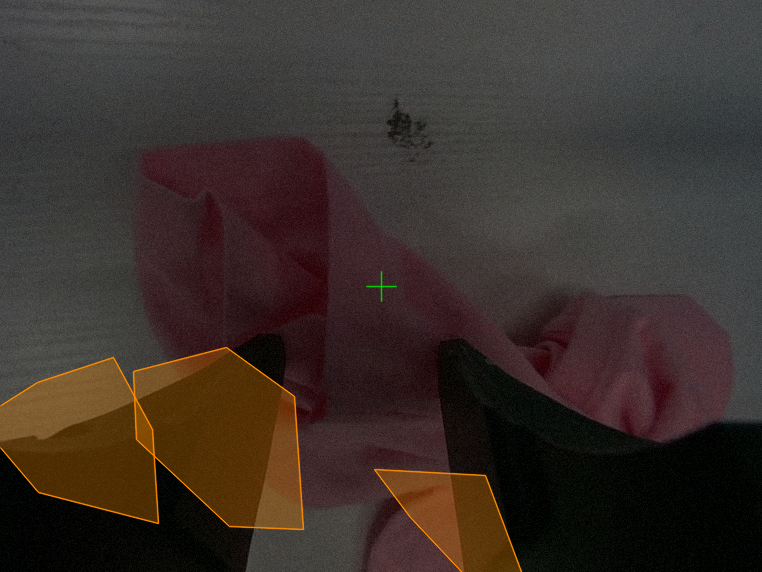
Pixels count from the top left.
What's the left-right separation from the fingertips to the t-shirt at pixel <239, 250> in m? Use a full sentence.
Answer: To be in line with the t-shirt at pixel <239, 250>, the fingertips should slide 0.035 m left.
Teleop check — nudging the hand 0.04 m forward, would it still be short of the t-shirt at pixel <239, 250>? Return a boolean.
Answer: False
